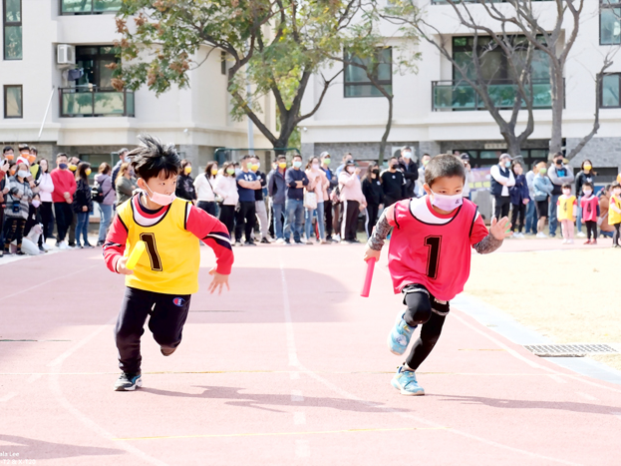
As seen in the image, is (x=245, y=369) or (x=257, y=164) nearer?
(x=245, y=369)

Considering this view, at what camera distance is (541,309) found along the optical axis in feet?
37.2

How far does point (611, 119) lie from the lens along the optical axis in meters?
34.0

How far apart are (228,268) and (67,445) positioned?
1.86m

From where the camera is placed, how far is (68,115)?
36694 millimetres

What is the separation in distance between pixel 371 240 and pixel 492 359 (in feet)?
6.89

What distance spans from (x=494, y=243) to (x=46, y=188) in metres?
15.5

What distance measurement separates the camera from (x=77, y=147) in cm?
3735

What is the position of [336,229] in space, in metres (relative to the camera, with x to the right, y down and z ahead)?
(0.59, -0.09, 23.41)

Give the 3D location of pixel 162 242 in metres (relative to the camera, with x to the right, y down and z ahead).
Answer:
(-0.95, 0.06, 6.58)

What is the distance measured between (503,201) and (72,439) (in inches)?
767

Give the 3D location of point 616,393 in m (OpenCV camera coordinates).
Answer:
(2.01, 1.05, 6.73)

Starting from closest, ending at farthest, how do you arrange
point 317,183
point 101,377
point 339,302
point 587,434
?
point 587,434 → point 101,377 → point 339,302 → point 317,183

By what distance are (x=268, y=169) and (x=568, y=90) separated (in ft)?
34.2

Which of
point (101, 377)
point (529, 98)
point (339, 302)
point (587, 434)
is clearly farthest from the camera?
point (529, 98)

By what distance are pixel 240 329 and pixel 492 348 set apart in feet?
8.18

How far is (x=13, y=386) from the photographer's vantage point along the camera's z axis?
6.87 m

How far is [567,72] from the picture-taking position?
113 feet

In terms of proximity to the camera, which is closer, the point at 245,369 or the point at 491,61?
the point at 245,369

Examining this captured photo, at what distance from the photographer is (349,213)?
22698mm

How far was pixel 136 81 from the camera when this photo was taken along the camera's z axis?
1283 inches

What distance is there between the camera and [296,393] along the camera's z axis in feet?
22.0

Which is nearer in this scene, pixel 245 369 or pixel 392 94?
pixel 245 369
